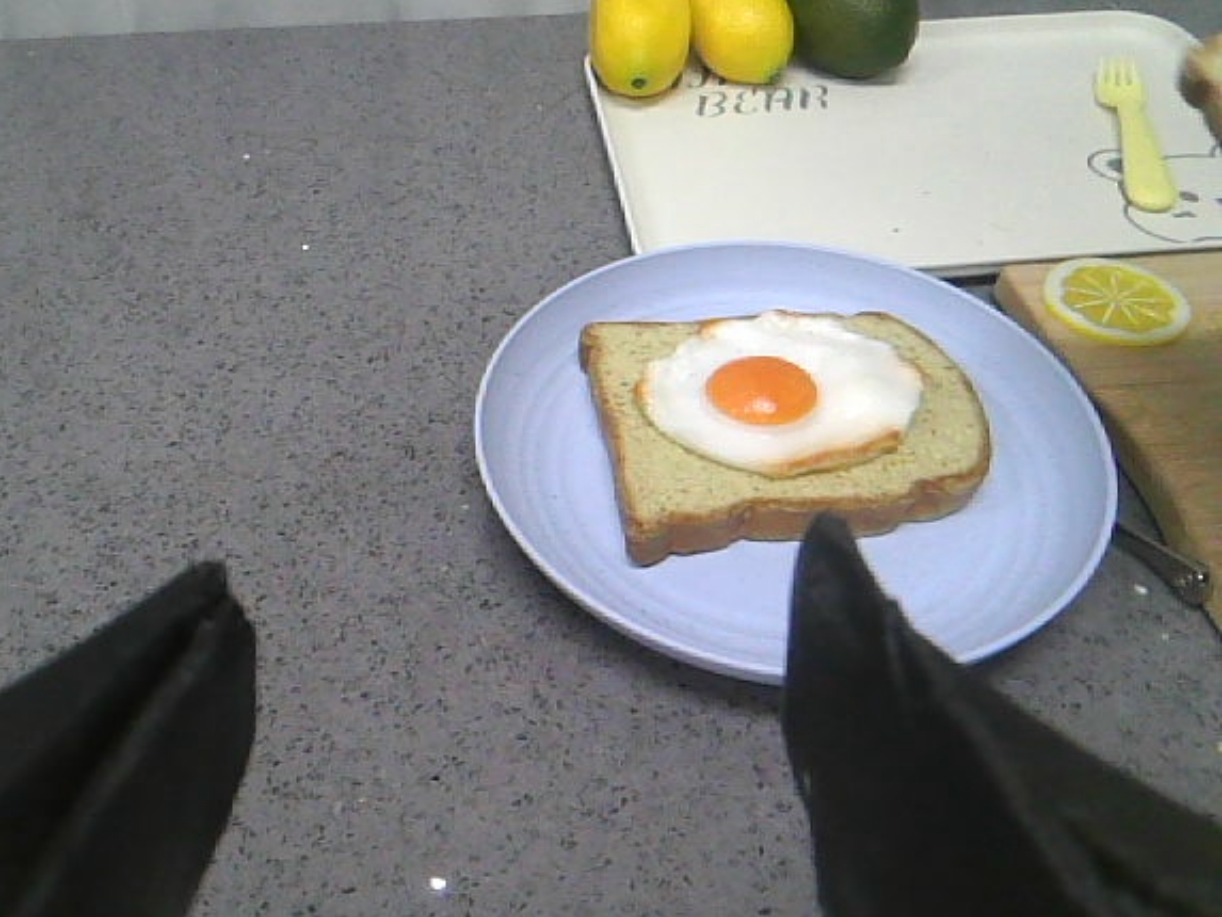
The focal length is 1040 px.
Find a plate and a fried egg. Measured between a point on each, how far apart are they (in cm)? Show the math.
Plate: pixel (982, 574), depth ~ 35.5 cm
Fried egg: pixel (779, 393), depth ~ 37.8 cm
Gap in the image plane ~ 8.8 cm
Depth gap = 37.8 - 35.5 = 2.3 cm
Total distance = sqrt(gap in the image plane**2 + depth gap**2) = sqrt(8.8**2 + 2.3**2) = 9.1 cm
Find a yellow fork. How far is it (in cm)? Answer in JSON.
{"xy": [1120, 90], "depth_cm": 61.0}
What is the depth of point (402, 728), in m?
0.323
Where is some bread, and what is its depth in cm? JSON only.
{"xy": [683, 502], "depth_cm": 35.8}
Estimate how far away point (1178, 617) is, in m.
0.348
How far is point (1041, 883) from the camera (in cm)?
7.0
